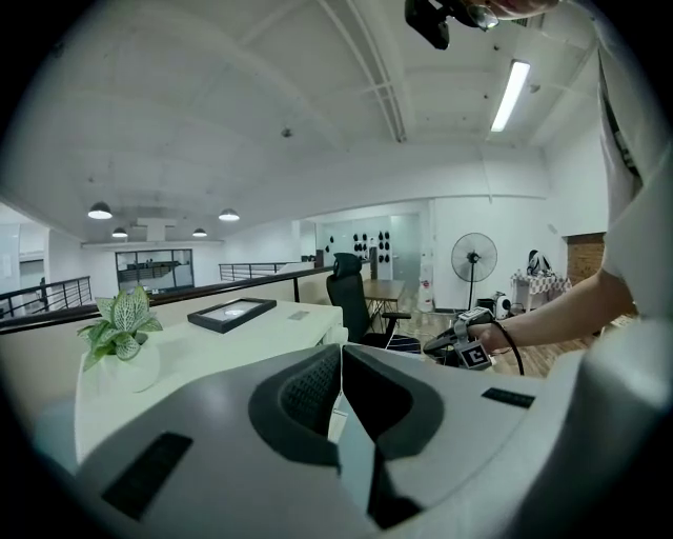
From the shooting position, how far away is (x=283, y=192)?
396.1 centimetres

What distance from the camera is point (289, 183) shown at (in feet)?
12.602

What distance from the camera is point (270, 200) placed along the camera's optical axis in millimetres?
4186

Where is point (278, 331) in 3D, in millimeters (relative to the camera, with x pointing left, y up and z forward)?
(97, -103, 234)

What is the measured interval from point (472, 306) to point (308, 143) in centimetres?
465.9

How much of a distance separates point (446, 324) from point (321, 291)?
2.204 meters

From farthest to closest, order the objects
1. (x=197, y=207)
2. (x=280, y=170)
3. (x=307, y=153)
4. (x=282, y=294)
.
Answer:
(x=197, y=207) > (x=280, y=170) > (x=307, y=153) > (x=282, y=294)

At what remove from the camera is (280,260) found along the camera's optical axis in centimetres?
474.3

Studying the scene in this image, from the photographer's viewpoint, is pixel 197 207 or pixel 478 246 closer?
pixel 478 246

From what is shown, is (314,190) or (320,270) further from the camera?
(314,190)

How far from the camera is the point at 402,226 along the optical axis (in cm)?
466.9

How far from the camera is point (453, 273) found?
258.8 cm

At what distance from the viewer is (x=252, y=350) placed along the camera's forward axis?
0.579ft

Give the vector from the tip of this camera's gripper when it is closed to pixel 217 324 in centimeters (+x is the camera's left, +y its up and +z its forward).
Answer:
(20.5, -4.0, 10.1)

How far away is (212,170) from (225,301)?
14.033 feet

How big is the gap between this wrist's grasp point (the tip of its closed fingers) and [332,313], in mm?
215

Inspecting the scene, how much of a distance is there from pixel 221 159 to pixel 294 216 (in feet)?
7.446

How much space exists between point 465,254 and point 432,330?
1362 mm

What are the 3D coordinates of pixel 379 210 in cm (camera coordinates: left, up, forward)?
(-117.7, 167.4, 446.0)

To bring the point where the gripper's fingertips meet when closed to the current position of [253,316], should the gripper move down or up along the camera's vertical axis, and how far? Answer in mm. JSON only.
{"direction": "down", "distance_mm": 43}

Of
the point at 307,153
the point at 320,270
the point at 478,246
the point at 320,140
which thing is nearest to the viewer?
the point at 320,270

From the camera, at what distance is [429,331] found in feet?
6.857

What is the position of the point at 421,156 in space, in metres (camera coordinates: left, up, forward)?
(-1.583, 2.135, 2.504)

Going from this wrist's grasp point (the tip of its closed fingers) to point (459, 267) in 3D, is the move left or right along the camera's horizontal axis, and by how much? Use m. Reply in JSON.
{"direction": "right", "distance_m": 2.022}

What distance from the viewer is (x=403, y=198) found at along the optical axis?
2.784m

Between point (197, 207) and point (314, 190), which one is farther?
point (197, 207)

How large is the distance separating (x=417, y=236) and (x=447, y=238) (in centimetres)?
194.2
